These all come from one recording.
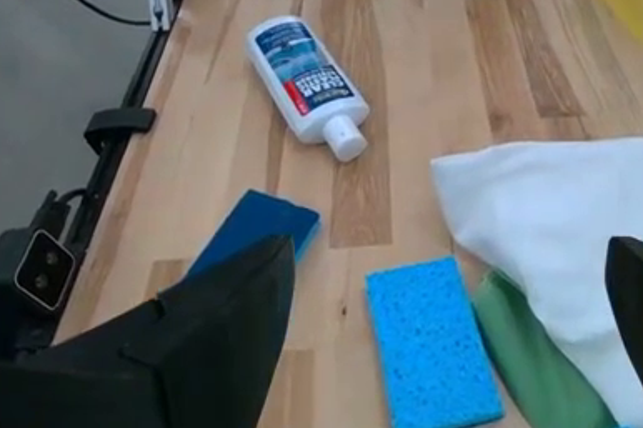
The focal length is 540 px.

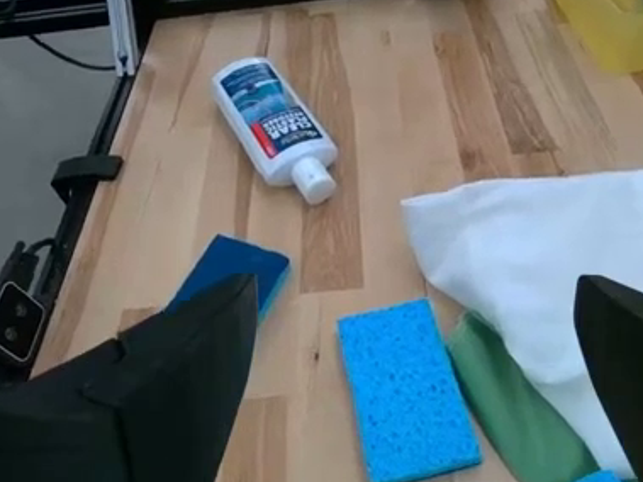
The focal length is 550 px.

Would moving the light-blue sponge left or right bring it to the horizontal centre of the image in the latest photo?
Left.
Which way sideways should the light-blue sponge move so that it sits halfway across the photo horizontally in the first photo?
Left.
